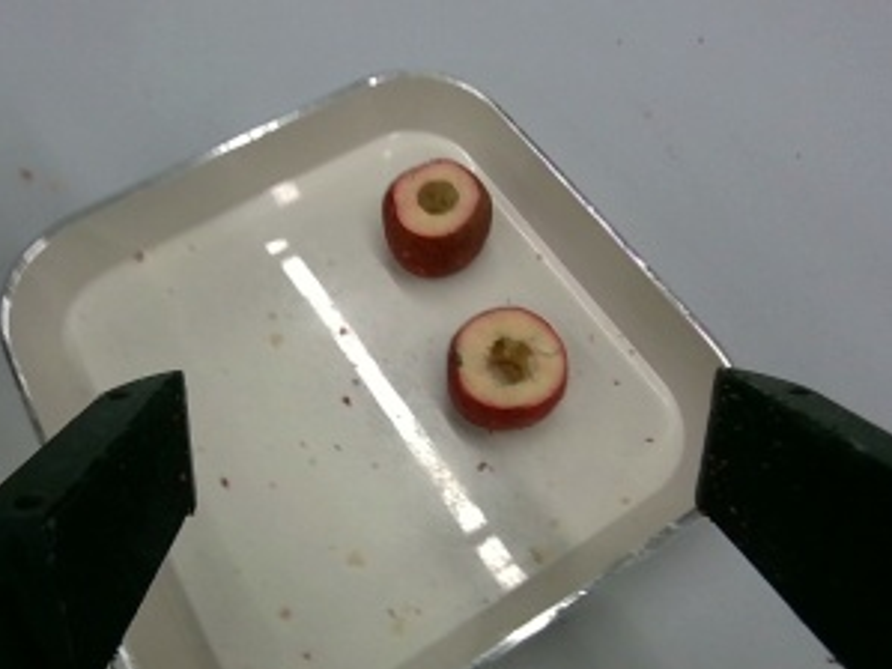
Based on this photo, what's the distance between the red cored fruit slice located at (437,201) and the tray located at (398,533)?
1. 137 millimeters
2. 88 millimeters
3. 57 millimeters
2
Guess how far the red cored fruit slice located at (437,201) is from the lens.
1. 177 millimeters
2. 332 millimeters
1
Would you mind estimating how wide the red cored fruit slice located at (437,201) is?
1. 8 millimeters
2. 15 millimeters
3. 4 millimeters
4. 30 millimeters
4
